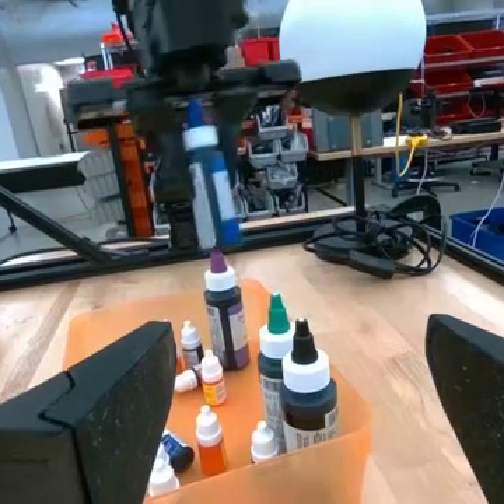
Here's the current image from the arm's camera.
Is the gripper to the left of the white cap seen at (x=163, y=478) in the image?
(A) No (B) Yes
A
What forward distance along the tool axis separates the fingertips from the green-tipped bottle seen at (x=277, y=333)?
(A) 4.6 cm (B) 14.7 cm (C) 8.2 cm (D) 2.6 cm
B
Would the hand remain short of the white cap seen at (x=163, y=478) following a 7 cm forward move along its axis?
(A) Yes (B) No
A
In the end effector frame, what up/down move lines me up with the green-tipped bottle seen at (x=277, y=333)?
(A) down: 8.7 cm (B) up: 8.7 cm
A
